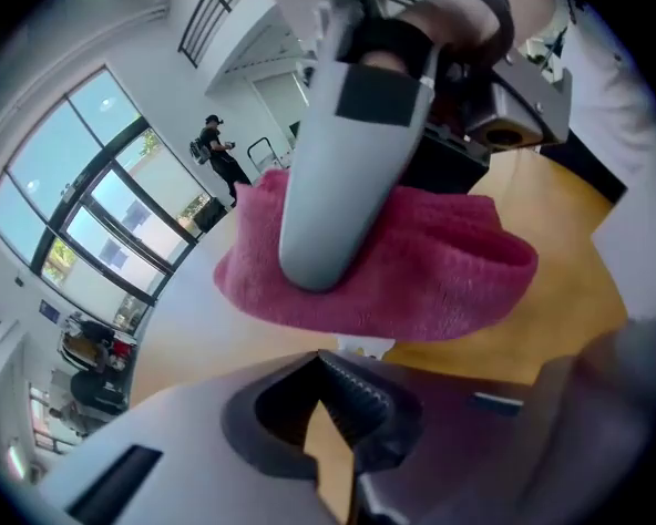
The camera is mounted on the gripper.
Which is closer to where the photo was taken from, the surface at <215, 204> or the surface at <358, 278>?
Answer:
The nearer one is the surface at <358, 278>.
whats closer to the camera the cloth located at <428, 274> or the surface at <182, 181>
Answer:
Closer: the cloth located at <428, 274>
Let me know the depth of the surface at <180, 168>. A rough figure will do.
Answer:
It's about 7 feet away.
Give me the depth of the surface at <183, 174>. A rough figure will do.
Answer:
About 8 feet from the camera.
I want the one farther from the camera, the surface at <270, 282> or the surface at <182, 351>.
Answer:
The surface at <182, 351> is more distant.
